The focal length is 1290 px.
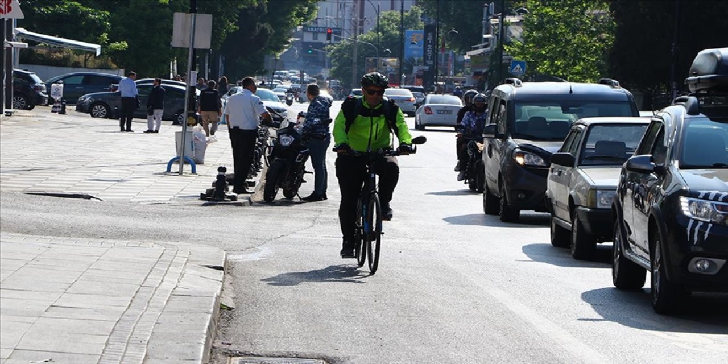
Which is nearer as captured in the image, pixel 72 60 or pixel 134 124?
pixel 134 124

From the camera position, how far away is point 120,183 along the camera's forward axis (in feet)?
63.4

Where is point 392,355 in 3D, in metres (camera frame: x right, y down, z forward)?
(0.16, 1.01, 7.45)

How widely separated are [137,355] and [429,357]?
5.65 feet

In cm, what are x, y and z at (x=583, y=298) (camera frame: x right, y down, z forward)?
(169, 90, 992)

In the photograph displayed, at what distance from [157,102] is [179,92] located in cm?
879

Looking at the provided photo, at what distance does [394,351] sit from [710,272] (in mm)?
2457

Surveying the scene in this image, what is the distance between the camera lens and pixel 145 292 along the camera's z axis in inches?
339

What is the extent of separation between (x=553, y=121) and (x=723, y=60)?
7745 mm

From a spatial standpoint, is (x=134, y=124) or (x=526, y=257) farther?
(x=134, y=124)

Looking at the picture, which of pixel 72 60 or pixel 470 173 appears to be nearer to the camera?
pixel 470 173

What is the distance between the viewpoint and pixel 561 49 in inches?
2419

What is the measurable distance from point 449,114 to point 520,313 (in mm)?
41074

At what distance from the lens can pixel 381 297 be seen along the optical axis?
9.71 m

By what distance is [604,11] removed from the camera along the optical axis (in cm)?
6850

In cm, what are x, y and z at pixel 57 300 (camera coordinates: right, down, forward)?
(-192, 74, 805)

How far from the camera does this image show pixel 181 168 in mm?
21672

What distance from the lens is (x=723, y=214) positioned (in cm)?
862

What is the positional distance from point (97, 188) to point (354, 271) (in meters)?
7.80

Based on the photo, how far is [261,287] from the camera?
400 inches

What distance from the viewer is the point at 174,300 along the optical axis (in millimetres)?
8430

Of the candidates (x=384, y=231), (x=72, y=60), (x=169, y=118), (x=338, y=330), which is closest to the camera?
(x=338, y=330)

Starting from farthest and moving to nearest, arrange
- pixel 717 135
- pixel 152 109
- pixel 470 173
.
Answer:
pixel 152 109 → pixel 470 173 → pixel 717 135
